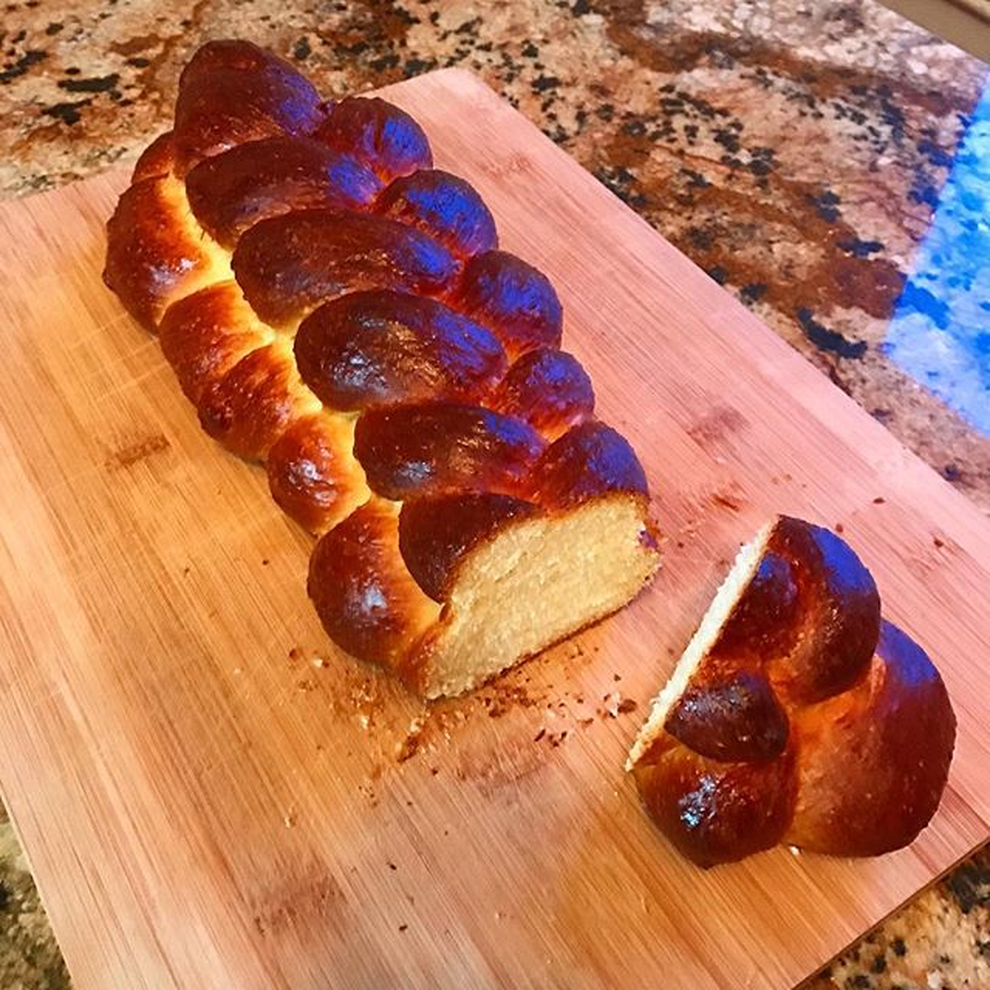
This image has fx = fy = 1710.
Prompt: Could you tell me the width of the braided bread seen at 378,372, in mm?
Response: 117 millimetres.

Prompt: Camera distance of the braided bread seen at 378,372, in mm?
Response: 557 millimetres.

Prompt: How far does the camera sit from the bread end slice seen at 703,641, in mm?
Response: 535 millimetres.

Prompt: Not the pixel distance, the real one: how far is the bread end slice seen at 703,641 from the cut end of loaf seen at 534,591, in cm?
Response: 6.1 centimetres.

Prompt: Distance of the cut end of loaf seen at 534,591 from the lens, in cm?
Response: 56.3 centimetres.

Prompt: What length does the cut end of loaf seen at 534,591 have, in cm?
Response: 9.3 centimetres.

